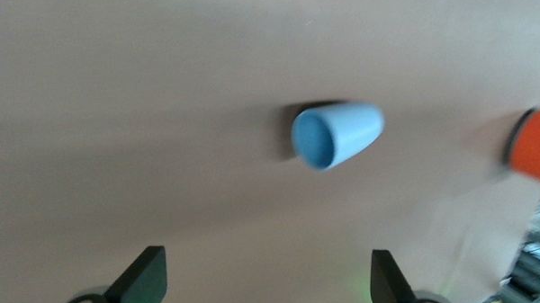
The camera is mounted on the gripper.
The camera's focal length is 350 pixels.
Q1. sideways move needed to align with the small light-blue tapered plastic cup at column 345, row 137? Answer in inches. Return JSON. Count right as positive.
A1. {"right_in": 2.9}

Q2. How far forward must the end effector still travel before its fingertips draw even with the small light-blue tapered plastic cup at column 345, row 137? Answer in inches. Return JSON.
A2. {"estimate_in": 10.0}

Q3. How far vertically does the small light-blue tapered plastic cup at column 345, row 137 sit from the gripper's forward line, in the gripper's own frame? Answer in inches. Return JSON. Use signs: + is up.
A3. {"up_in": 1.6}

